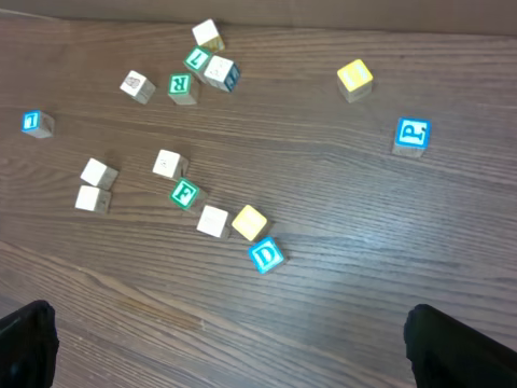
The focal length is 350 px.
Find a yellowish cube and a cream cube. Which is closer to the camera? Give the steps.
Yellowish cube: at (250, 221), depth ≈ 38.3 cm
Cream cube: at (136, 86), depth ≈ 47.5 cm
Depths: 38.3 < 47.5
Closer: yellowish cube
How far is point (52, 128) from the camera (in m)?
0.54
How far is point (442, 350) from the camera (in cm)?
7.9
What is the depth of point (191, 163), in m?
0.46
